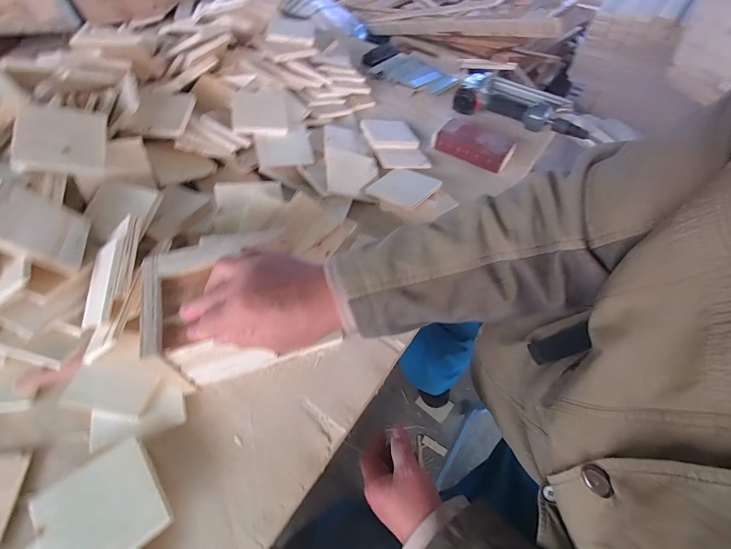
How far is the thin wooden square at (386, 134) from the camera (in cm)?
68.4
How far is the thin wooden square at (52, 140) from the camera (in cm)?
45.7
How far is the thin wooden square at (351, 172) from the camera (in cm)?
59.3
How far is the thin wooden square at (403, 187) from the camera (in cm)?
58.5
